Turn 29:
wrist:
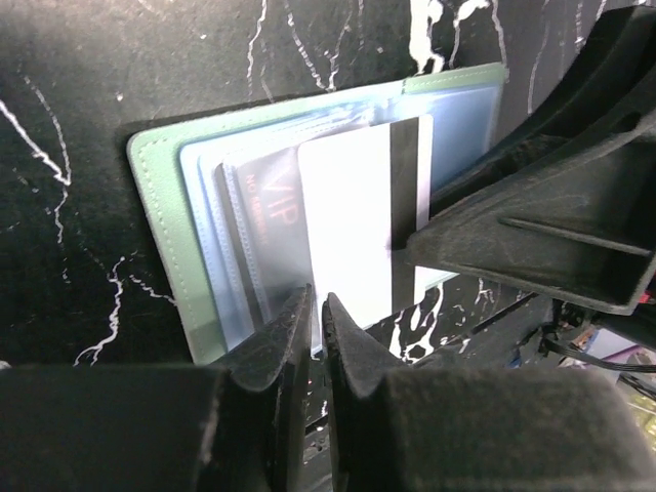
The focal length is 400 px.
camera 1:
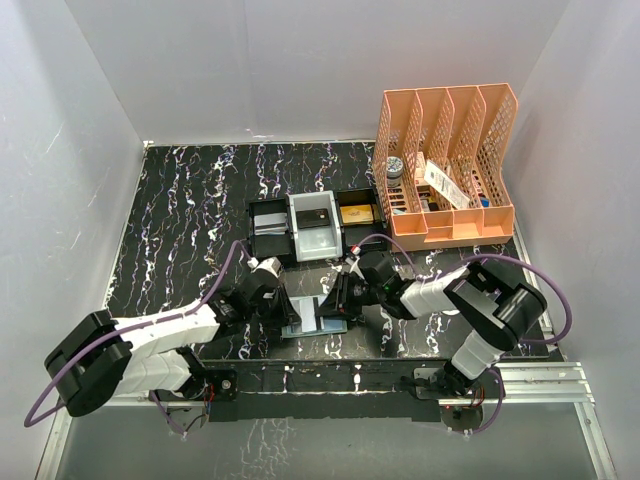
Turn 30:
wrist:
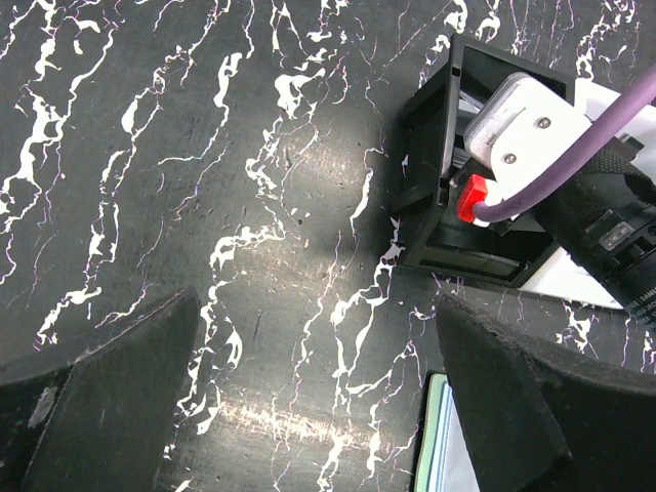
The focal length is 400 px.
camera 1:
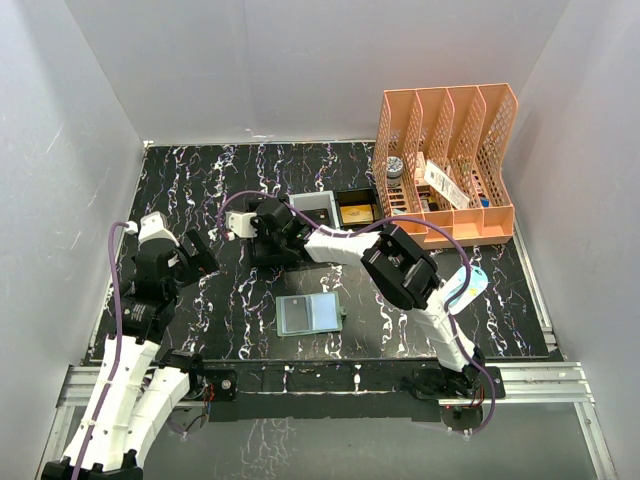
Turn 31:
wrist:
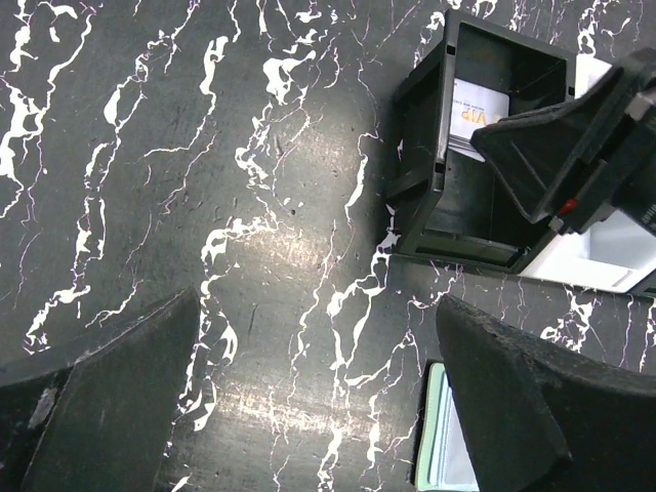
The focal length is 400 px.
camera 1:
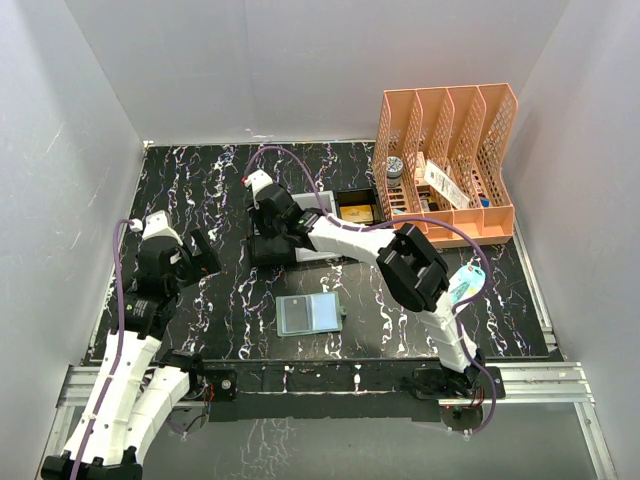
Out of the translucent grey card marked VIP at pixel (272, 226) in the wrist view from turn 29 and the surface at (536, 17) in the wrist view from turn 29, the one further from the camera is the surface at (536, 17) in the wrist view from turn 29.
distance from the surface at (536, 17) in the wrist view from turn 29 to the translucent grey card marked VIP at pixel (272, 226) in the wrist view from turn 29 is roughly 6.6 inches
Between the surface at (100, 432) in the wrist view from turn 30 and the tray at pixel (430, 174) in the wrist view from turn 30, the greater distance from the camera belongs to the tray at pixel (430, 174) in the wrist view from turn 30.
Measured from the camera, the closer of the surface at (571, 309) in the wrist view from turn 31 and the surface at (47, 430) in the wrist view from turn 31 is the surface at (47, 430) in the wrist view from turn 31.
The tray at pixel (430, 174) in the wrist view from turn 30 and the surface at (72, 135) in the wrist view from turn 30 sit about 10.7 inches from each other.
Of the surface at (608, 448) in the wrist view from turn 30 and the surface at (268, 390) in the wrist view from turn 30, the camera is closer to the surface at (608, 448) in the wrist view from turn 30.
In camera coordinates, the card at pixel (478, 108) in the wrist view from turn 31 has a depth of 14.3 inches.
